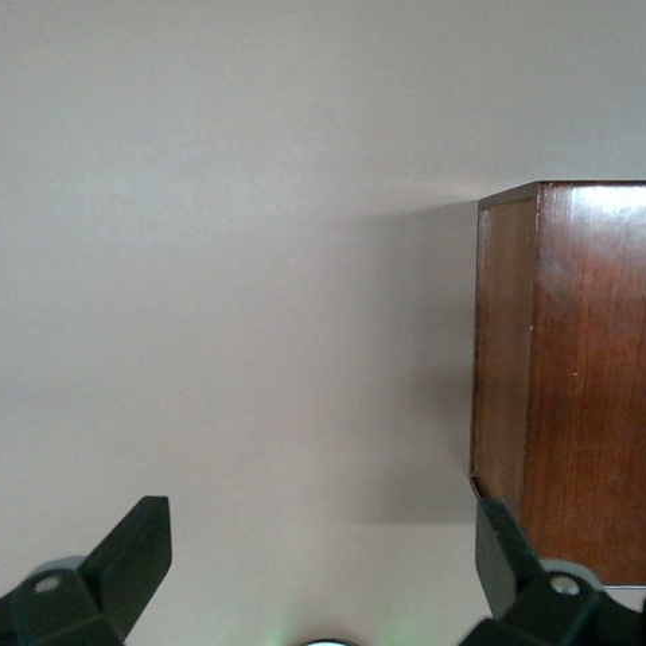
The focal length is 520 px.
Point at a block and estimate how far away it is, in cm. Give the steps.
Position in the image: (627, 429)
Endpoints: (626, 183), (626, 583)
Span in the image = 583 - 183 = 400 px
Physical span: about 33.7 cm
Distance = focal length * physical span / span in the image = 520 * 33.7 / 400 = 43.8 cm
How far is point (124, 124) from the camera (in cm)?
59.7
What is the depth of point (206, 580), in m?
0.694
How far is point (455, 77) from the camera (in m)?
0.581
